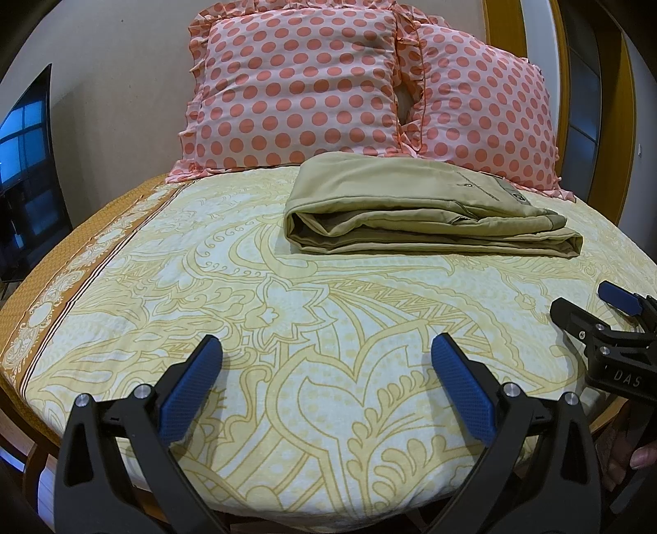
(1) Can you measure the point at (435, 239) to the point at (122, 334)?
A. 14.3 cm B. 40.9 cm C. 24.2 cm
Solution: C
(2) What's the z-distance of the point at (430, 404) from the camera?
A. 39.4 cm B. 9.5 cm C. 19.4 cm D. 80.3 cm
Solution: B
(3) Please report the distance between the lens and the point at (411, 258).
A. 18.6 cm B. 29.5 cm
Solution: A
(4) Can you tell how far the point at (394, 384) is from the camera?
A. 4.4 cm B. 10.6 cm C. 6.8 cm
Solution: B
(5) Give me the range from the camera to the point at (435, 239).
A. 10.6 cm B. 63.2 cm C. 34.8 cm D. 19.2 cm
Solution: D
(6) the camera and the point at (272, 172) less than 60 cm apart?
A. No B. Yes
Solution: B
